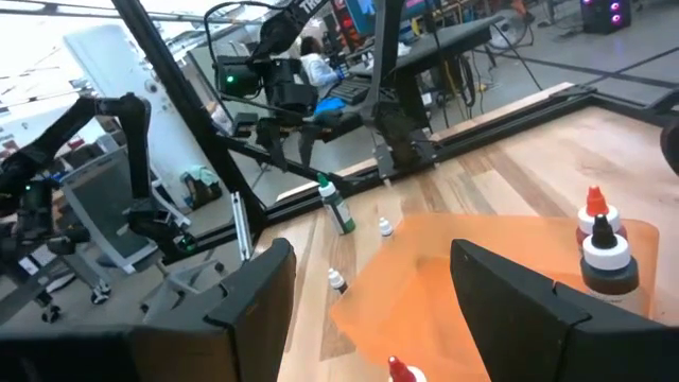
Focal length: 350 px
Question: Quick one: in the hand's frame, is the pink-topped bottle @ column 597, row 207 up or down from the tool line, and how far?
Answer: The up/down move of the end effector in its own frame that lines it up with the pink-topped bottle @ column 597, row 207 is 5.1 cm down.

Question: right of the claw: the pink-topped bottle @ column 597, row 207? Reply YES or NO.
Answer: YES.

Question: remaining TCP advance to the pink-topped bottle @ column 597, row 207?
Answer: Depth-wise, along the approach, the pink-topped bottle @ column 597, row 207 lies in front of the fingers by 15.7 cm.

